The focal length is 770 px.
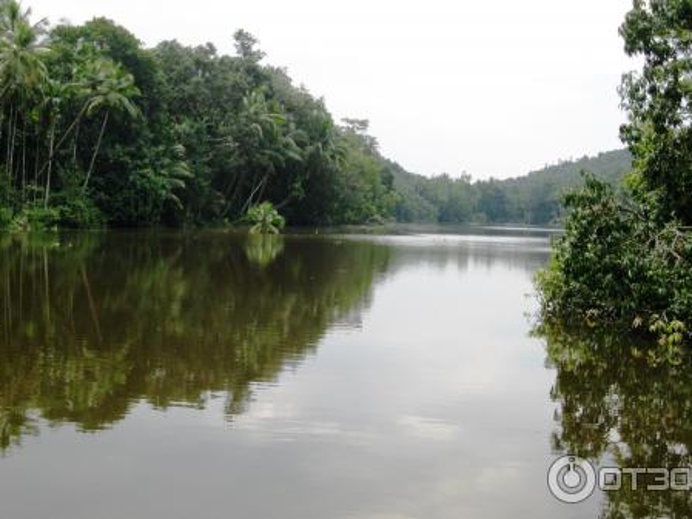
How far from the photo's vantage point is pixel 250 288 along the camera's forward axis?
17.6 m

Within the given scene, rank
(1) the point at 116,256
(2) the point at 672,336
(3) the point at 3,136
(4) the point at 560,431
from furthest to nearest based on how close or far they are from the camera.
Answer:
(3) the point at 3,136 > (1) the point at 116,256 > (2) the point at 672,336 > (4) the point at 560,431

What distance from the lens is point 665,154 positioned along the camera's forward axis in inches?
511

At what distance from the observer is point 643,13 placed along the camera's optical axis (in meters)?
13.3

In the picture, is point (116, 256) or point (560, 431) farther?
point (116, 256)

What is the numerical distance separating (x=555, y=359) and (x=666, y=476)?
16.4 feet

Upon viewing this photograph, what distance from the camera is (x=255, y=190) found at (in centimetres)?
5939

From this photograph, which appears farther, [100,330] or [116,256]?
[116,256]

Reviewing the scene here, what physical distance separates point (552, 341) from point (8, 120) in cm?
3742

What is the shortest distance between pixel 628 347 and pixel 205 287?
9.24 m

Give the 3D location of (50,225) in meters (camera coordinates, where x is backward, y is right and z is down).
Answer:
(-42.17, -16.40, -1.88)

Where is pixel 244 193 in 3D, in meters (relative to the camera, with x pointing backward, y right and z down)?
(-63.84, -8.46, -5.51)

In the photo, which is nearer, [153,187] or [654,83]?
[654,83]

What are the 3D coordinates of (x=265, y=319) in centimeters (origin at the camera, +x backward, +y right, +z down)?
(-1316, -137, 103)

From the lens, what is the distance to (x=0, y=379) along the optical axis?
7.91 meters

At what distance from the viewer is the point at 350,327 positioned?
13075 millimetres

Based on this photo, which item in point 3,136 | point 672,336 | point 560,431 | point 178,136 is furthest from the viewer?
point 178,136

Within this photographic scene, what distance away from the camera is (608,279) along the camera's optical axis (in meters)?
12.2

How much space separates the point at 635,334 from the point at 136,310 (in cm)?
852

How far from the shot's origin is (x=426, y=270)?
1048 inches

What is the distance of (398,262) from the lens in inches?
1165

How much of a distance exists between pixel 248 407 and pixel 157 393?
102 centimetres

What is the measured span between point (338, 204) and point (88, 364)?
67.2 m
